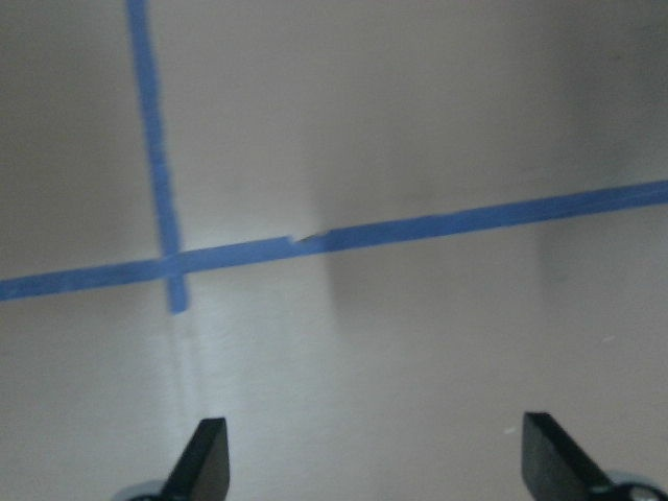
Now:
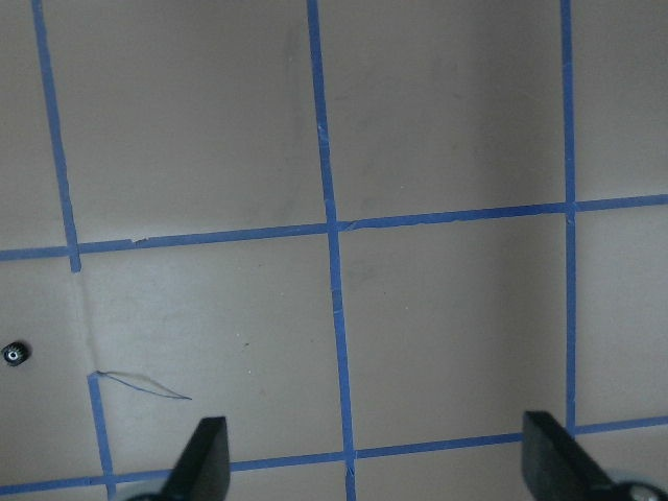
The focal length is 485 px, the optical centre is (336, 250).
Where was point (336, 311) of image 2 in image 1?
out of view
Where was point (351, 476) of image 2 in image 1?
out of view
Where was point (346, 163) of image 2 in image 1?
out of view
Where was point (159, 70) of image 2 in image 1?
out of view
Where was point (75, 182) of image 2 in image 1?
[174, 122]
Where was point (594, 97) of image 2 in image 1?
out of view
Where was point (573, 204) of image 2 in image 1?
out of view
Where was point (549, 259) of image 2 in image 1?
out of view
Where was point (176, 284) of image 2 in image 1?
[384, 326]
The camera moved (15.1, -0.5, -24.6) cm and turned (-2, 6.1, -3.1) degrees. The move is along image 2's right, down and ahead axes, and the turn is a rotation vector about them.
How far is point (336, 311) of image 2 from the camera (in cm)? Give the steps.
Same point in image 1: out of view, so can't triangulate
Depth ≈ 48.5 cm
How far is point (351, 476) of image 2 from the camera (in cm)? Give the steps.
Same point in image 1: out of view, so can't triangulate
Depth ≈ 51.3 cm
